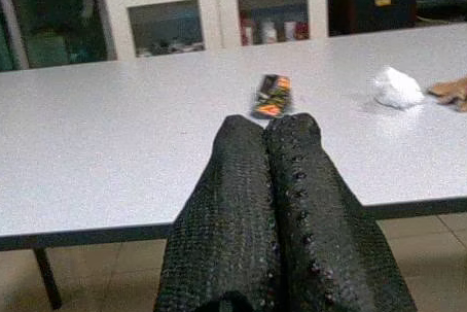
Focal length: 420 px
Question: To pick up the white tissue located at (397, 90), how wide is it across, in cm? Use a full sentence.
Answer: The white tissue located at (397, 90) has a width of 4.4cm.

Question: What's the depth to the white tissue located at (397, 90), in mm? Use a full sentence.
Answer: Seen from the camera, the white tissue located at (397, 90) lies at a depth of 541mm.

